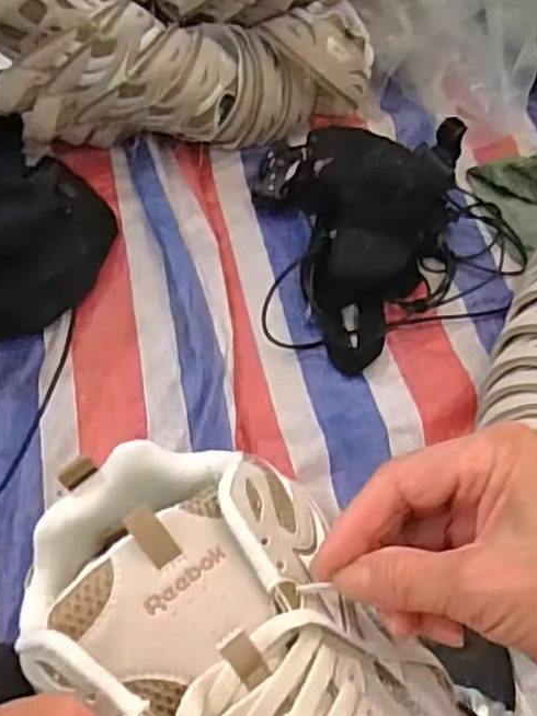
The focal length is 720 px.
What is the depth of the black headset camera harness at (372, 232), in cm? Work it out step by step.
Opposite edges: (355, 127), (355, 377)
Real size ≈ 32.4 cm
Size in pixels = 377 - 127 = 250 px
Distance from the camera = focal length × real size / size in pixels = 720 × 32.4 / 250 = 93.3 cm
